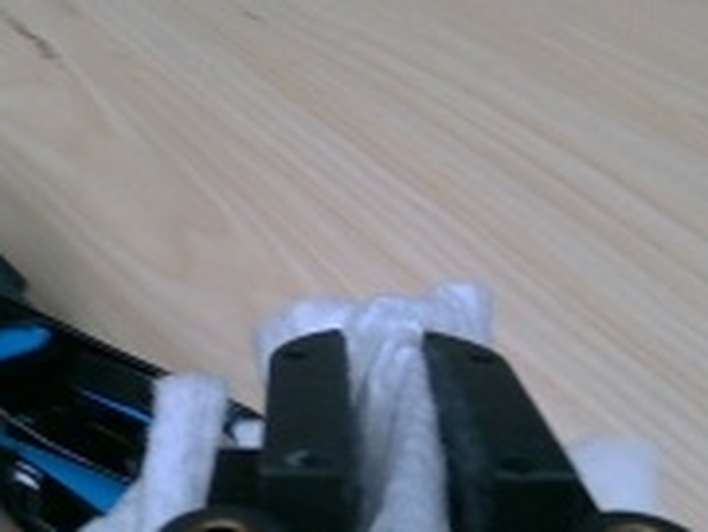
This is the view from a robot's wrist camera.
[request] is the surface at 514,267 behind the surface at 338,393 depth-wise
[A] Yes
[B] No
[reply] [A] Yes
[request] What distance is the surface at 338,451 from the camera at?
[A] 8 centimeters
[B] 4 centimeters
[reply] [A] 8 centimeters
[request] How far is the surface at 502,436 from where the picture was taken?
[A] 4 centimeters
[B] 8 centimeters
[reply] [B] 8 centimeters
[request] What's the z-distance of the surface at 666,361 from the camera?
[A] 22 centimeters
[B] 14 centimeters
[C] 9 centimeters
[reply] [A] 22 centimeters
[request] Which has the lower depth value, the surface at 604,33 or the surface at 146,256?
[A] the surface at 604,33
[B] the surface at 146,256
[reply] [B] the surface at 146,256
